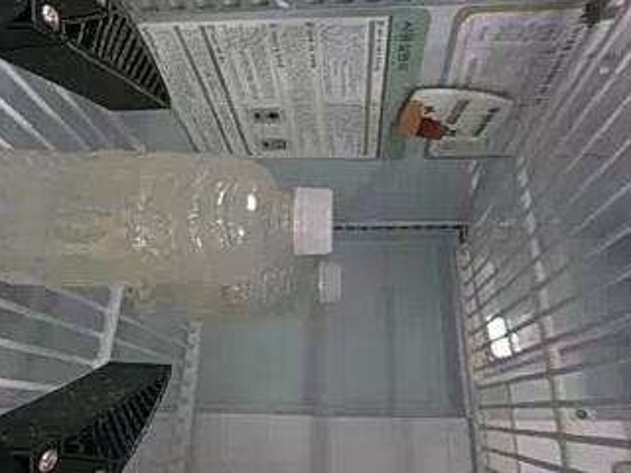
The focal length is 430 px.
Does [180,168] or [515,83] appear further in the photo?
[515,83]

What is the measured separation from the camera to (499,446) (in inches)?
13.39

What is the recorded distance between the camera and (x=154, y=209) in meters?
0.173

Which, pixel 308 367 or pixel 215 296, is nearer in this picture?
pixel 215 296

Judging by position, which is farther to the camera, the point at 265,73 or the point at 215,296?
the point at 215,296

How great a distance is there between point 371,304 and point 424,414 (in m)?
0.121

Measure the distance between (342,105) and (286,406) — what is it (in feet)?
0.981

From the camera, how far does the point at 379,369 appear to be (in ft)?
1.433

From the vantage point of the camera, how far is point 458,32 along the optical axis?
0.227 m

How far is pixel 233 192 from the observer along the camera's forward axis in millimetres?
183

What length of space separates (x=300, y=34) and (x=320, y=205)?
0.107 meters

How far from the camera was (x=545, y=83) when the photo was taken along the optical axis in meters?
0.258

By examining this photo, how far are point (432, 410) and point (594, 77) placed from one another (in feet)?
1.074

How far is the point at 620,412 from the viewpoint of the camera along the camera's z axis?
0.390 metres

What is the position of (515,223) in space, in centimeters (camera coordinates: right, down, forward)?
(14.5, -0.9, 30.6)

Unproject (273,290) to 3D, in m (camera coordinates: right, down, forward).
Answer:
(-0.031, 0.039, 0.312)

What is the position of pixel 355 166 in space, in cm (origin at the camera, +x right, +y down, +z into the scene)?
(3.4, -5.8, 35.4)

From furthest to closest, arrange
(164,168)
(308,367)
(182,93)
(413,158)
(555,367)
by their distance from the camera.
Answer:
(308,367)
(413,158)
(182,93)
(555,367)
(164,168)

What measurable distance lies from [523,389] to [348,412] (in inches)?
6.52

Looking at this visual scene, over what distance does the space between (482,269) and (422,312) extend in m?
0.092

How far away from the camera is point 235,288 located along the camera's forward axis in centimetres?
30.7

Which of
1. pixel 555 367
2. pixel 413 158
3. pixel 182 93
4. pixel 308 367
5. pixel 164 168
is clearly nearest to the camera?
pixel 164 168

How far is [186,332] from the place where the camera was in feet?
1.435
